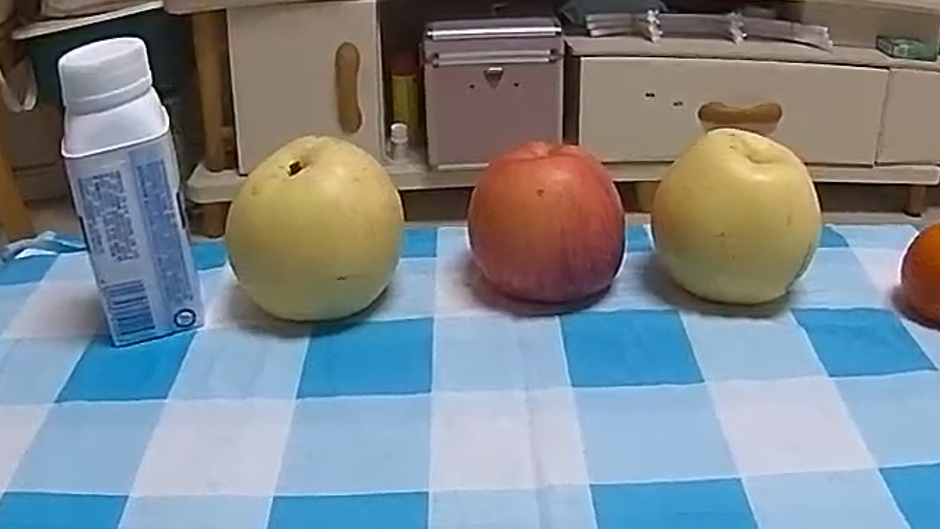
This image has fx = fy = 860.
(1) If I'm facing the camera, should I look to my left or right of the red apple to find the yellow pear?
Solution: Right
(2) If tape were laid horizontally from the left edge of the picture, which would it reach only using more tape, the yellow pear or the red apple?
Solution: The red apple
